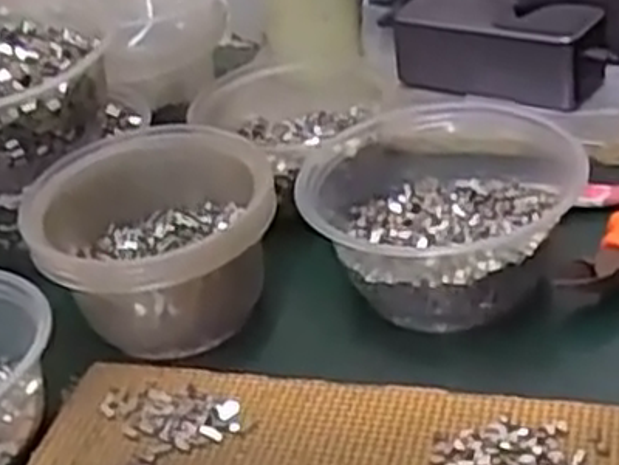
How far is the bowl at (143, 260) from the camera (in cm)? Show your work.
Edges: (18, 212), (276, 212)
Real span ≈ 12.6 cm
Span in the image = 276 − 18 = 258 px
Focal length ≈ 1050 px
Depth = focal length × real span / span in the image = 1050 × 12.6 / 258 = 51.3 cm
